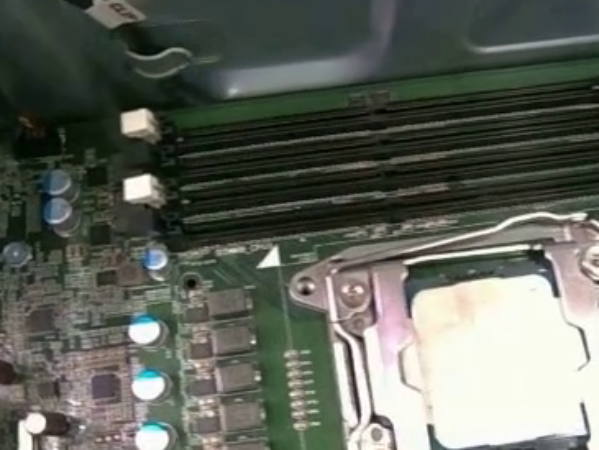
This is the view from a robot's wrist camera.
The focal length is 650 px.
- Along the viewing direction, how far away is the cpu seen at (502,350) in cm? No need to be exact. Leave out the unit.
= 17
- Does the spot at (230,174) sit beyond the 8.9 centimetres mark from the camera?
= Yes.
- Estimate the camera's range to the spot at (77,424). Measure in cm. No need to be exact. Leave out the unit.
= 17
- Is the spot at (345,92) farther from the camera than the spot at (202,375), or is it the other way around?
= spot at (345,92)
- What's the z-distance of the spot at (286,179) from the camera in cm? No need to be exact. Leave out the unit.
= 19
- So how far away from us is the spot at (48,381) in this picture in cm? No need to be exact. Leave out the unit.
= 18
- How far does the camera sit from the spot at (73,197) in cm? No need to be exact. Leave out the unit.
= 20
- If you stretched a string from the spot at (230,174) straight to the spot at (202,375), how long would it be in cm? No need to be exact. Leave out the unit.
= 6
